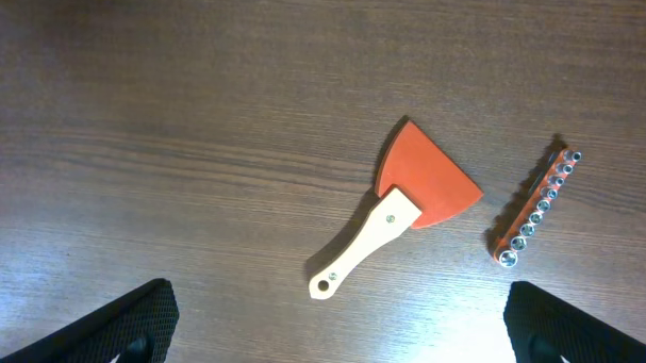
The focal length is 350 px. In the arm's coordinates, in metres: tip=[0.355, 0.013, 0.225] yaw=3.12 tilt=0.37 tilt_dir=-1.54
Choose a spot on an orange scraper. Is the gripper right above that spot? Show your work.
Orange scraper: at (427, 191)
Spot straight below the gripper: (343, 191)
Error right in the picture: about 0.077 m
Error up in the picture: about 0.003 m
Picture right, in the arm's axes = (cos(yaw), sin(yaw)) = (cos(3.12), sin(3.12)) = (-1.000, 0.022)
Picture up, in the arm's axes = (-sin(yaw), cos(yaw)) = (-0.022, -1.000)
Move = error right * picture right + error up * picture up = 0.077 * (-1.000, 0.022) + 0.003 * (-0.022, -1.000) = (-0.077, -0.001) m
Goal = tip + move = (0.355, 0.013) + (-0.077, -0.001) = (0.278, 0.012) m
Distance to move = sqrt((-0.077)^2 + (-0.001)^2) = 0.077 m
Lined up (within 0.02 m)? 0.077 >= 0.02, so no
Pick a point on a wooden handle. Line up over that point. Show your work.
Wooden handle: at (394, 214)
Spot straight below the gripper: (343, 191)
Error right in the picture: about 0.046 m
Error up in the picture: about -0.018 m
Picture right, in the arm's axes = (cos(yaw), sin(yaw)) = (cos(3.12), sin(3.12)) = (-1.000, 0.022)
Picture up, in the arm's axes = (-sin(yaw), cos(yaw)) = (-0.022, -1.000)
Move = error right * picture right + error up * picture up = 0.046 * (-1.000, 0.022) + (-0.018) * (-0.022, -1.000) = (-0.046, 0.019) m
Goal = tip + move = (0.355, 0.013) + (-0.046, 0.019) = (0.309, 0.032) m
Distance to move = sqrt((-0.046)^2 + 0.019^2) = 0.050 m
Lined up before the move (within 0.02 m)? 0.050 >= 0.02, so no
